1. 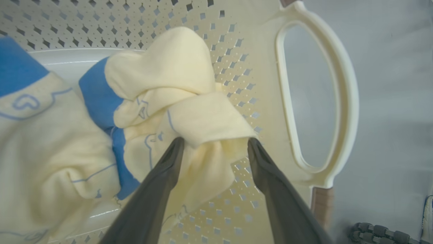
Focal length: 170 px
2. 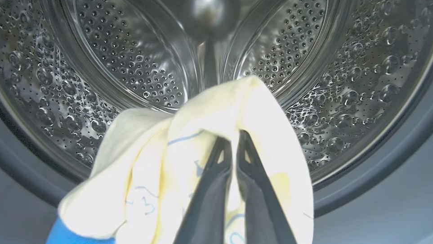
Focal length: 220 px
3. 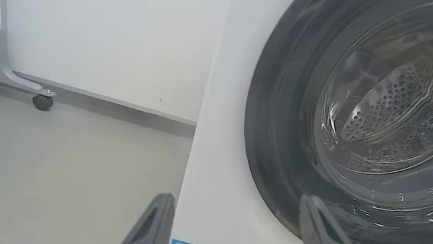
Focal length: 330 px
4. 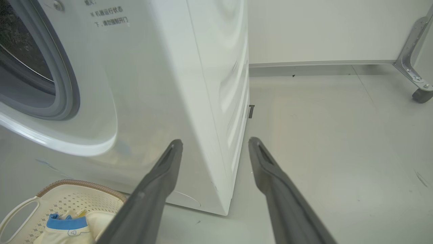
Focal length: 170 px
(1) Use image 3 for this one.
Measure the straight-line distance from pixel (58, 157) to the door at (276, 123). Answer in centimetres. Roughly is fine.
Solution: 76
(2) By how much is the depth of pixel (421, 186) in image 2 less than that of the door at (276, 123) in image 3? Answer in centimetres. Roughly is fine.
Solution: 32
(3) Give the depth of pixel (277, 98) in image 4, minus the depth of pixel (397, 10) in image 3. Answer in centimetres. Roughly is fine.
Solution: 32
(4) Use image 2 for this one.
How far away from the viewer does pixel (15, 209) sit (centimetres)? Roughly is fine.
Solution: 15
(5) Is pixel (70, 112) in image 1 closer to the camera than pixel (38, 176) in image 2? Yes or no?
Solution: Yes
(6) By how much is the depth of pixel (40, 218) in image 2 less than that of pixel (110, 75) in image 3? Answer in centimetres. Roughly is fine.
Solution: 104
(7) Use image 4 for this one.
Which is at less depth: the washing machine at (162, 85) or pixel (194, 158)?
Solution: washing machine at (162, 85)
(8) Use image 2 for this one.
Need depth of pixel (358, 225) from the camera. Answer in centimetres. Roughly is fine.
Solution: 16
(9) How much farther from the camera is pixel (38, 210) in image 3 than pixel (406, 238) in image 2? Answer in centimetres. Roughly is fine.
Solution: 62
